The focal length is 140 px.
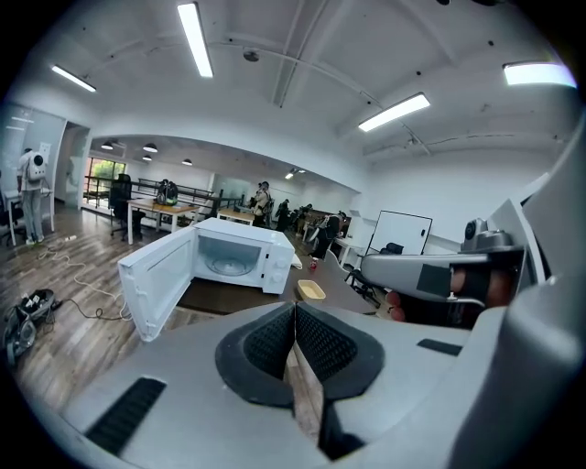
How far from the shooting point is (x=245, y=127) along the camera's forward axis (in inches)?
94.98

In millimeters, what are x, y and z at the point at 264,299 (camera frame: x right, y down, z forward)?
(-138, 302, 586)

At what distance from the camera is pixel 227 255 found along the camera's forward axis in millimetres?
786

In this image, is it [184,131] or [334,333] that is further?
[184,131]

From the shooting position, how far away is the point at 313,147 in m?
2.906

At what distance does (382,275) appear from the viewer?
0.100 metres

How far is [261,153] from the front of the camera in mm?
2650

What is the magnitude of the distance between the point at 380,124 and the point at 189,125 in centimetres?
360.2

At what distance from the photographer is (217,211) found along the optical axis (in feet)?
8.640

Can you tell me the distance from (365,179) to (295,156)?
6.773 feet

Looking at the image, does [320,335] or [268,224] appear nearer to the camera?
[320,335]

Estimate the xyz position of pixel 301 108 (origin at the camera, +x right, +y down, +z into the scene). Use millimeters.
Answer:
(161, -2772, 2451)

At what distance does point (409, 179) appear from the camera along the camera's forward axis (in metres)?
2.306

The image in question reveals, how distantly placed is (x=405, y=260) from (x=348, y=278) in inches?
70.59

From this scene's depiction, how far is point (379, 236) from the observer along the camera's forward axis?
109.40 inches

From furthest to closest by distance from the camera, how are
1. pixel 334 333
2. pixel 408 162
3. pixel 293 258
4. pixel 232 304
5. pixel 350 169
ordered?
pixel 350 169, pixel 408 162, pixel 293 258, pixel 232 304, pixel 334 333

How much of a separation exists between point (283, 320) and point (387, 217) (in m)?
3.322

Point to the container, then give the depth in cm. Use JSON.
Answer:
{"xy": [311, 289], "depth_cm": 75.6}
